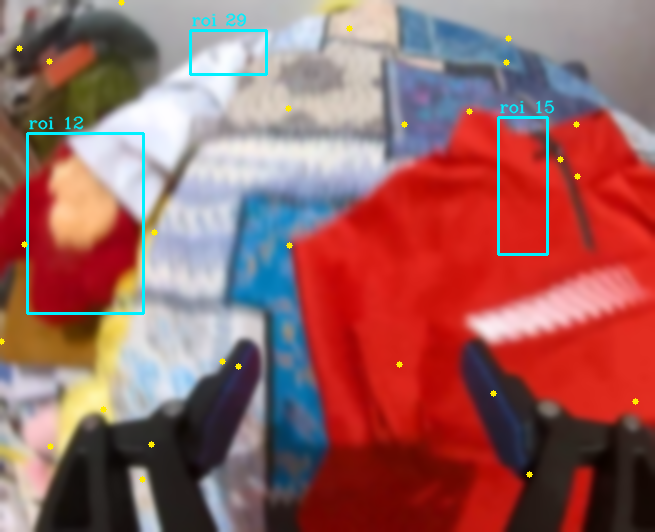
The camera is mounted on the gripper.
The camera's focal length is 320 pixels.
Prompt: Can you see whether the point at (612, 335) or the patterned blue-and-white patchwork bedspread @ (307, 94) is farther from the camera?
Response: It would be the patterned blue-and-white patchwork bedspread @ (307, 94).

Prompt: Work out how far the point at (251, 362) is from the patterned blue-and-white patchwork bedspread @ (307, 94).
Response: I'd say 40.4 cm.

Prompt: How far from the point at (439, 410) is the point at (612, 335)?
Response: About 15.6 cm, straight-line.

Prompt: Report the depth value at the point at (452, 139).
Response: 26.7 cm or so.

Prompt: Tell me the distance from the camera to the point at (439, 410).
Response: The depth is 20.4 cm.

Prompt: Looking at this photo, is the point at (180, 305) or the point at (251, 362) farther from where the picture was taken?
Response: The point at (180, 305).

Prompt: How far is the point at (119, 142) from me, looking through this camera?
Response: Looks like 35.2 cm.

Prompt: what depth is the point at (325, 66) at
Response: 42.8 cm.

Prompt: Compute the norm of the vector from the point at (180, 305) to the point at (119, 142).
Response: 30.0 cm or so.

